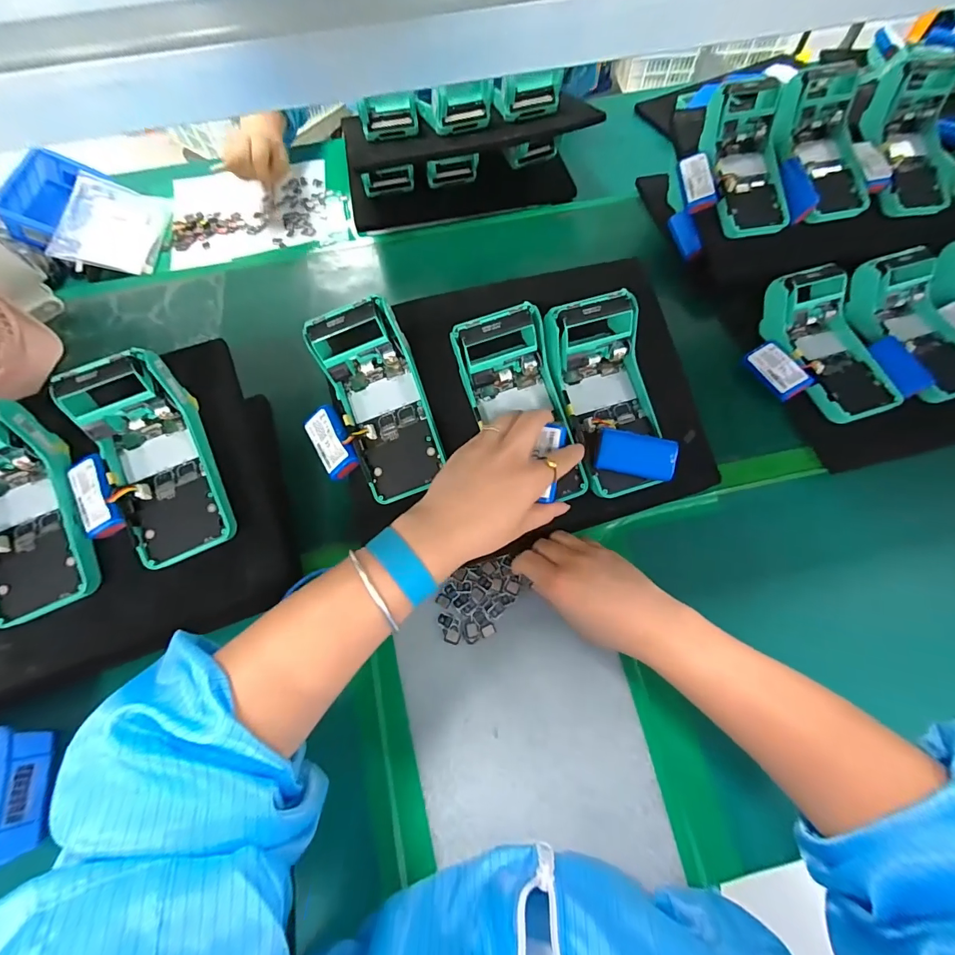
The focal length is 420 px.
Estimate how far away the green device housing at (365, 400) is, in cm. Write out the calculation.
Edges: (341, 308), (422, 492)
True size ≈ 18.4 cm
Size in the image = √((422 − 341)² + (492 − 308)²) = 201 px
Depth = focal length × true size / size in the image = 420 × 18.4 / 201 = 38.4 cm
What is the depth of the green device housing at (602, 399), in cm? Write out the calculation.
Edges: (586, 298), (623, 495)
True size ≈ 17.4 cm
Size in the image = √((623 − 586)² + (495 − 298)²) = 200 px
Depth = focal length × true size / size in the image = 420 × 17.4 / 200 = 36.5 cm
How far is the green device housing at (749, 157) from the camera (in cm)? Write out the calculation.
Edges: (743, 76), (752, 237)
True size ≈ 19.9 cm
Size in the image = √((752 − 743)² + (237 − 76)²) = 161 px
Depth = focal length × true size / size in the image = 420 × 19.9 / 161 = 51.9 cm
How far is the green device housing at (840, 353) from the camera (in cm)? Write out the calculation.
Edges: (790, 273), (857, 420)
True size ≈ 17.7 cm
Size in the image = √((857 − 790)² + (420 − 273)²) = 162 px
Depth = focal length × true size / size in the image = 420 × 17.7 / 162 = 45.9 cm
